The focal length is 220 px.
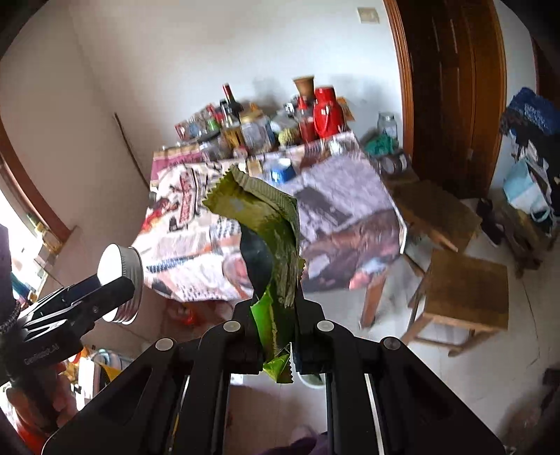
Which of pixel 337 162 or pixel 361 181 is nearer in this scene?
pixel 361 181

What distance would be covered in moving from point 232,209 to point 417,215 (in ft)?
2.601

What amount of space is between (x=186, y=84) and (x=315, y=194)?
2.613ft

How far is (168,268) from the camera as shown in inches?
20.28

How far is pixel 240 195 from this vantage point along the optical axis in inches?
2.75

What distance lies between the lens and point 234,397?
0.783 meters

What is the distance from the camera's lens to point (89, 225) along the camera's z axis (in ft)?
2.363

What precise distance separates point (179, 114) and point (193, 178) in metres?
0.436

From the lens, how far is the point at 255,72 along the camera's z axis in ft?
2.412

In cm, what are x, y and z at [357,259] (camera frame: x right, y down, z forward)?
(17.9, 6.1, 43.9)

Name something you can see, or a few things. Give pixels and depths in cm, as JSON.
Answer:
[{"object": "green wrapper", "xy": [269, 238], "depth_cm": 7.0}]

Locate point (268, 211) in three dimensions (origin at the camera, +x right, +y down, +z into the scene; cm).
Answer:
(-0.2, -0.7, 7.4)

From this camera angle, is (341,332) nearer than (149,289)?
Yes

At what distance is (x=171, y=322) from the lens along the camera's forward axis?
1067 mm

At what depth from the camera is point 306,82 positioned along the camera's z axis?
602 mm

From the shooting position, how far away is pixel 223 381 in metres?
0.055

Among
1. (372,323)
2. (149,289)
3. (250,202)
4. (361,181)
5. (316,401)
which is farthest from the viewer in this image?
(149,289)

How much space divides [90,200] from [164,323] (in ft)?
2.612
